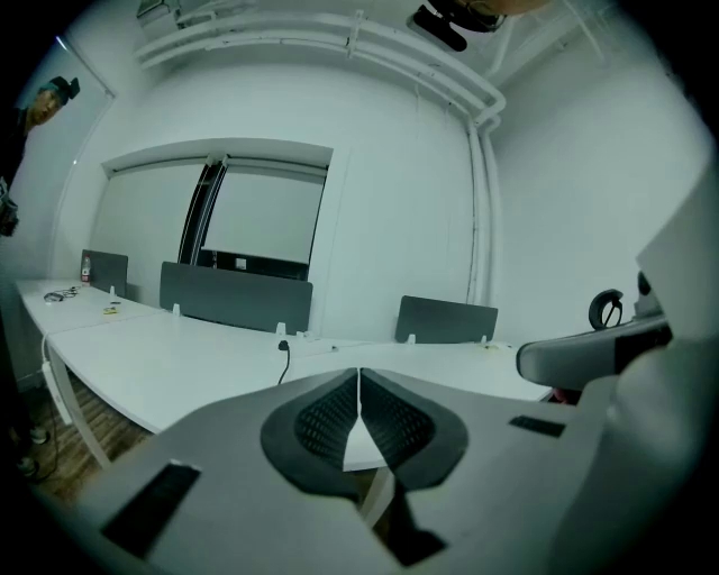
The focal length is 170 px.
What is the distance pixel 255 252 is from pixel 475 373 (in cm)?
123.2

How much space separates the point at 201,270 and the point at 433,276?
1.215 m

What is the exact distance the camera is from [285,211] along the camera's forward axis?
922 mm

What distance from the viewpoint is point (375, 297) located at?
892mm

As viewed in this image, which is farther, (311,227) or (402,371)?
(311,227)

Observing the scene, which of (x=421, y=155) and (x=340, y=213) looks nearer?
(x=340, y=213)

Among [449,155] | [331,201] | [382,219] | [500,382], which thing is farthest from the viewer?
[449,155]

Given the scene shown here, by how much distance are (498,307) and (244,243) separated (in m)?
1.790

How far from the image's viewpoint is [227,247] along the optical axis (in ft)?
2.773

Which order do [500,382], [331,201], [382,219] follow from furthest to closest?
[382,219], [331,201], [500,382]

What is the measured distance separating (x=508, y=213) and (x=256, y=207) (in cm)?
182.8

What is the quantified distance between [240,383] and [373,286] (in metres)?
0.705

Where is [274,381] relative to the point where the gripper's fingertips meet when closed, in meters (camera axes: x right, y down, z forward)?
(-0.220, 0.181, 0.258)

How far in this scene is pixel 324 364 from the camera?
1.687ft

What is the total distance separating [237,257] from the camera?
865 mm

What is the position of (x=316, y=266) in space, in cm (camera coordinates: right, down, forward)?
(-20.7, -10.0, 79.3)

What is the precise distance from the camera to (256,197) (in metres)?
0.872

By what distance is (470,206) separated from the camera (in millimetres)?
1074

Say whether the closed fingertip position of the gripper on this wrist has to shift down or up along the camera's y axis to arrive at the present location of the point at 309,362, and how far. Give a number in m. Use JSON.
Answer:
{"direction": "down", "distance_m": 0.189}

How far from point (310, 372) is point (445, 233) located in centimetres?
107.7

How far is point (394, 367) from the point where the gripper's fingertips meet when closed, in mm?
521

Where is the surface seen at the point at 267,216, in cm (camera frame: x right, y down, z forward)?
(-54.5, -42.7, 89.7)

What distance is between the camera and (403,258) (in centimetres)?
93.0

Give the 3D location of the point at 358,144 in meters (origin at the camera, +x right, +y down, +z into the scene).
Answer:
(-0.004, -0.859, 0.839)

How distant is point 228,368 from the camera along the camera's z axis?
36.1 centimetres

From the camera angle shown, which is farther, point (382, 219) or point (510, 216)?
point (510, 216)

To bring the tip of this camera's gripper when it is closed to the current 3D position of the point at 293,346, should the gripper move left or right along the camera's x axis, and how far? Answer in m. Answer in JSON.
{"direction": "left", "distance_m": 0.239}
